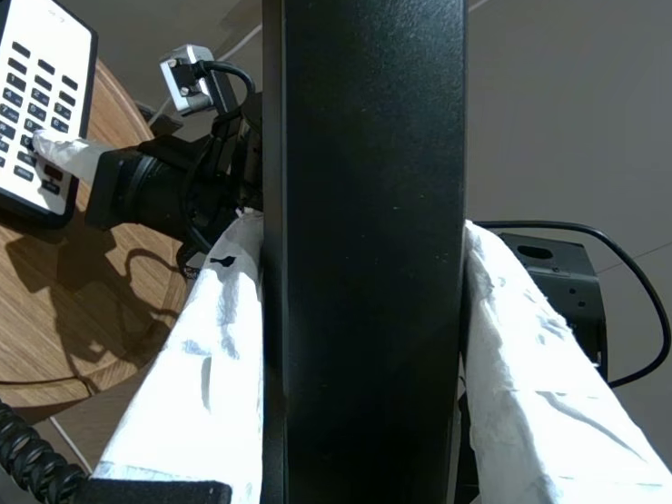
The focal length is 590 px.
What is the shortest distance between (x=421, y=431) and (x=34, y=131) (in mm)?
432

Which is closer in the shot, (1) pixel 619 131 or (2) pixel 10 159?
(2) pixel 10 159

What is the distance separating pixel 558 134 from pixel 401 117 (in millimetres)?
974

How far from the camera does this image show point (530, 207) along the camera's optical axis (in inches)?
40.40

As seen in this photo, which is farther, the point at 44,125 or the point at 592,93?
the point at 592,93

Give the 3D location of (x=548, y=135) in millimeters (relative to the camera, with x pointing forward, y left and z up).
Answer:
(1015, -357, 196)

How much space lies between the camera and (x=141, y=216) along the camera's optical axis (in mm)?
411

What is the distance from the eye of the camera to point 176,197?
0.397 m

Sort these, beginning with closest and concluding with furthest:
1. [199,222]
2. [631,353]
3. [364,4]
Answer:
[364,4] → [199,222] → [631,353]

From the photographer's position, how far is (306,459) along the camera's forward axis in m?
0.119

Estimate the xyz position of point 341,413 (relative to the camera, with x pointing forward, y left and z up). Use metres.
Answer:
(0.121, -0.001, -0.033)

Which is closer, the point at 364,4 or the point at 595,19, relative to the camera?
the point at 364,4

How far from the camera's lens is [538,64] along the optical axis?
1.028m

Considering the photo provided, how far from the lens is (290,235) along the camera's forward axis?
116 millimetres

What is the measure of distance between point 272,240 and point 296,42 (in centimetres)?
3.9

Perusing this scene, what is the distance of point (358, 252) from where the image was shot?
0.390ft

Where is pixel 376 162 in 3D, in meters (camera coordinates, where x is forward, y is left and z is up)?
(0.118, -0.008, 0.018)

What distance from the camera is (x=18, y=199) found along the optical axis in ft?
1.369

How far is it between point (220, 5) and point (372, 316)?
845 mm

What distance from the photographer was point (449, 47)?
0.119 meters

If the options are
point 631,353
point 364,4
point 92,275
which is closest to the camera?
point 364,4

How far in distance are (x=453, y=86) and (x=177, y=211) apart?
1.016 feet

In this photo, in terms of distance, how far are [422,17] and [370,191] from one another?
0.035 meters
